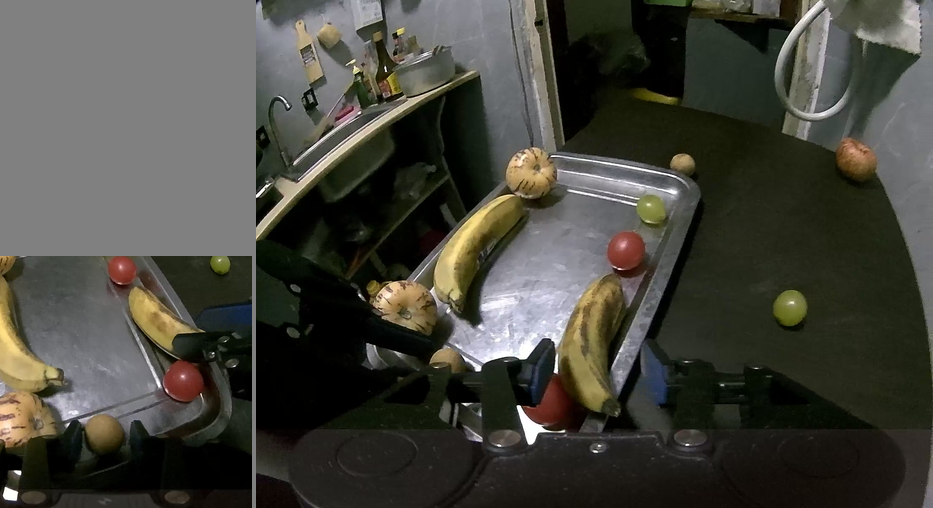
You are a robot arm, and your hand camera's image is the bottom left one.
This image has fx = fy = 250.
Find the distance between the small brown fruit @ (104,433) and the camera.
Close to 151 millimetres.
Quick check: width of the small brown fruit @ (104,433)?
It's about 25 millimetres across.
